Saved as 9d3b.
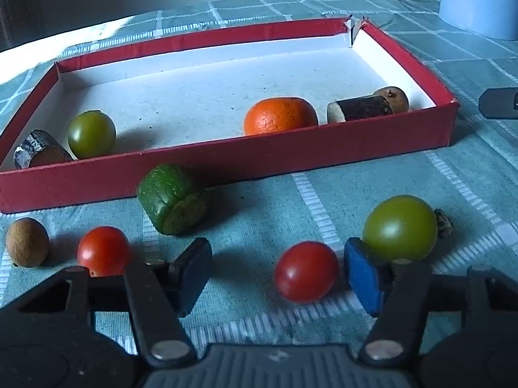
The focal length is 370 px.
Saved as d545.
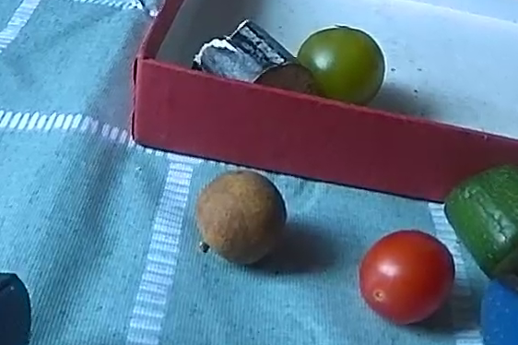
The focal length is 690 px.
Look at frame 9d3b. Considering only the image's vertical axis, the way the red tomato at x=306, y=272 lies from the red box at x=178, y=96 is down.
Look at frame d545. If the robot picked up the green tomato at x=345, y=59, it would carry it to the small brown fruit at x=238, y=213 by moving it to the left in the frame.
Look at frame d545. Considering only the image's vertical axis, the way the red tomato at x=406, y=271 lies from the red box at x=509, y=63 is down.
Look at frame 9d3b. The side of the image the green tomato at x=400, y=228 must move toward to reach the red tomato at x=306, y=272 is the left.
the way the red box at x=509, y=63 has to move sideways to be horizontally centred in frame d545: left.
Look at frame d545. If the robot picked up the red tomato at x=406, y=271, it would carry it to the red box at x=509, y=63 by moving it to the right in the frame.
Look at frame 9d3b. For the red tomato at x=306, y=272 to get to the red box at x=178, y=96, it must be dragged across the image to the left.
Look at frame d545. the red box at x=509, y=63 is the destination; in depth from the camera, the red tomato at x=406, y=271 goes farther
